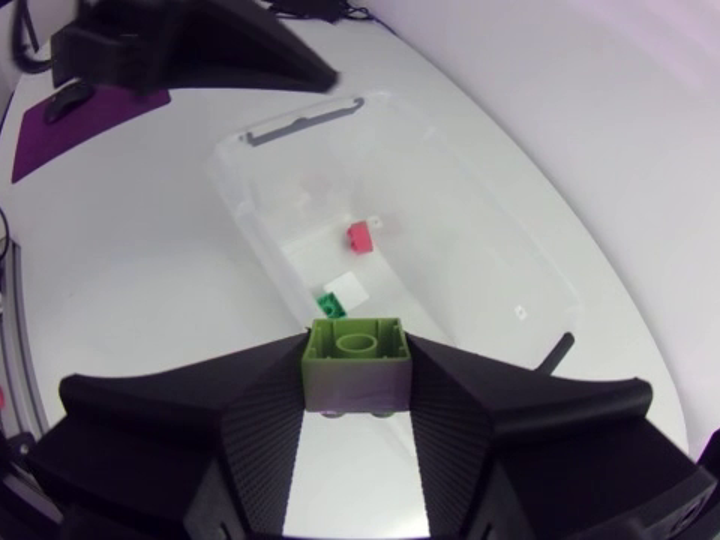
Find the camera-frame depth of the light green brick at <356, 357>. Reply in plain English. Looks like 9.8 centimeters.
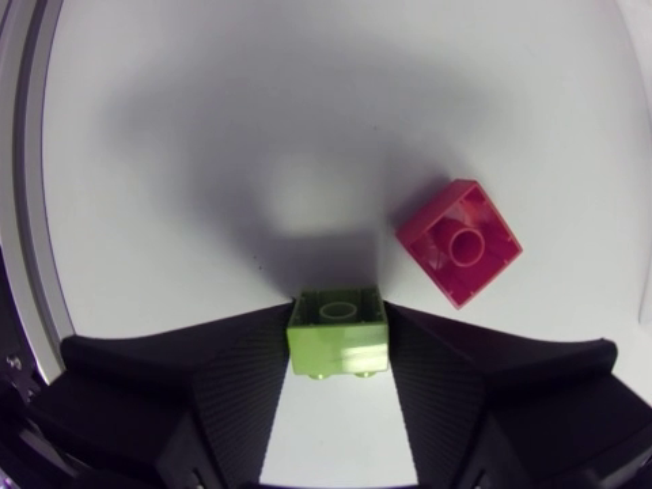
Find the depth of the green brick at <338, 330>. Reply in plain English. Looks like 9.9 centimeters.
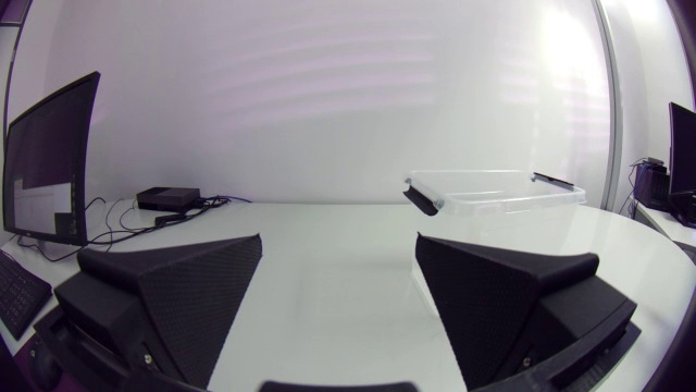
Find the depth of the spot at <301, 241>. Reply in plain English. Looks like 53.8 centimeters.
